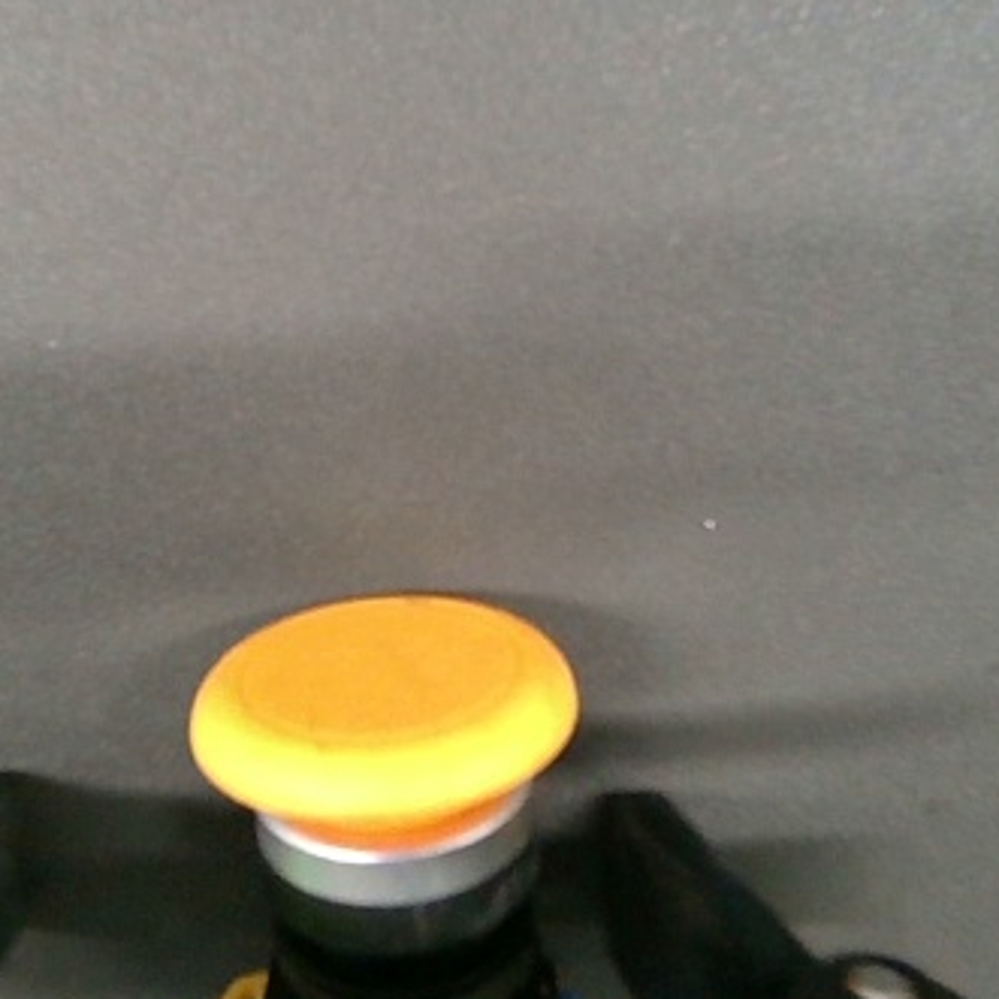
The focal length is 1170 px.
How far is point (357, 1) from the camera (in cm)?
12.4
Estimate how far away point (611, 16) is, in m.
0.12
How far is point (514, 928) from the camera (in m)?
0.12
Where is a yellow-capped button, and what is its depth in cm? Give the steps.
Pixel: (381, 719)
Endpoints: (191, 719), (574, 719)
Size in pixels = 574 - 191 = 383 px
Physical size ≈ 3.9 cm
Depth = focal length × physical size / size in pixels = 1170 × 3.9 / 383 = 11.9 cm
